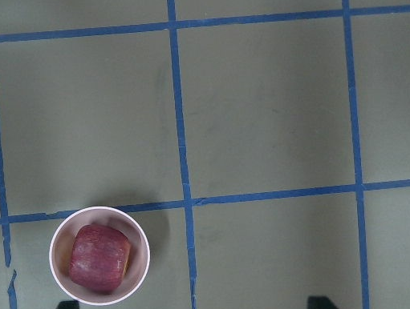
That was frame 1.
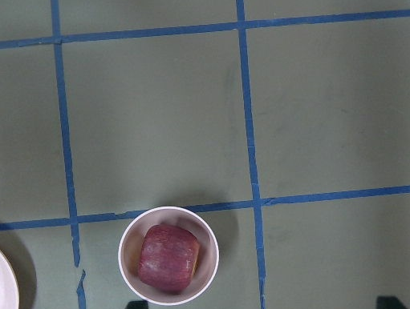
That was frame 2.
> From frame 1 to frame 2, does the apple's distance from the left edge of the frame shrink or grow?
grow
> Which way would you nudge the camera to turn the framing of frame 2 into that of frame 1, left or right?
right
